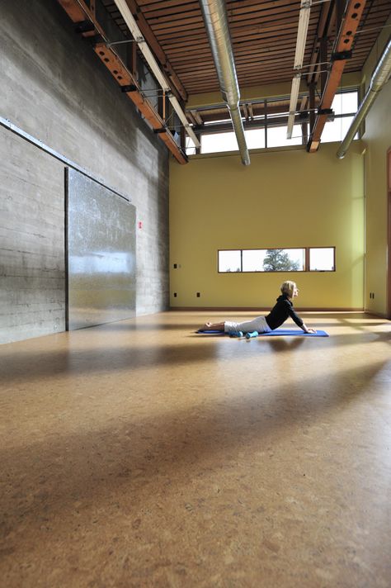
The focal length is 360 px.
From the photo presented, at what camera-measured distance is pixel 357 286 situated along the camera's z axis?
10.8 metres

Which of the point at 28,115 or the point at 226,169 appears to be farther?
the point at 226,169

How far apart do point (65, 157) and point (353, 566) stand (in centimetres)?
637

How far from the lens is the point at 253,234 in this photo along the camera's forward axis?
11.3 metres

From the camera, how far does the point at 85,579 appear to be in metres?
0.88

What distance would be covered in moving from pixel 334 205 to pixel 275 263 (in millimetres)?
2439

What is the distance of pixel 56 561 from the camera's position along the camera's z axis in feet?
3.08

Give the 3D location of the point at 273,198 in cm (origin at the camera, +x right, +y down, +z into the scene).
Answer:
(242, -296, 1120)

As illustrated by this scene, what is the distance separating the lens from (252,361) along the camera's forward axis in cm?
346

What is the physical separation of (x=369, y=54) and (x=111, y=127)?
719 cm

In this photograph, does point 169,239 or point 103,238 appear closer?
point 103,238

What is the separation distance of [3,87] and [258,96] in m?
8.29

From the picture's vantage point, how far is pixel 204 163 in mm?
11641

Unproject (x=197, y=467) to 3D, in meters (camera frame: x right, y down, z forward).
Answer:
(0.01, 0.69, 1.44)

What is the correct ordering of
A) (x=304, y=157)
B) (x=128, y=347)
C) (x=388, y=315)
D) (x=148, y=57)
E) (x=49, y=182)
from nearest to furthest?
(x=128, y=347) < (x=49, y=182) < (x=148, y=57) < (x=388, y=315) < (x=304, y=157)

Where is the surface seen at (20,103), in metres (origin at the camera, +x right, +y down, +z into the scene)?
(-2.38, -2.58, 4.89)

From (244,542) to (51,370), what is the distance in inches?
102

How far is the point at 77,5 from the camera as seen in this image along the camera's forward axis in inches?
207

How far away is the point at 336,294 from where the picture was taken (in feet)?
35.8

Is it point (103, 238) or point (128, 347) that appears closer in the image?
point (128, 347)

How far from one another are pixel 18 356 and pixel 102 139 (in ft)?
16.8

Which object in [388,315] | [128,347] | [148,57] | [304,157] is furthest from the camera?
[304,157]

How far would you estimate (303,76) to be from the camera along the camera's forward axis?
10562mm
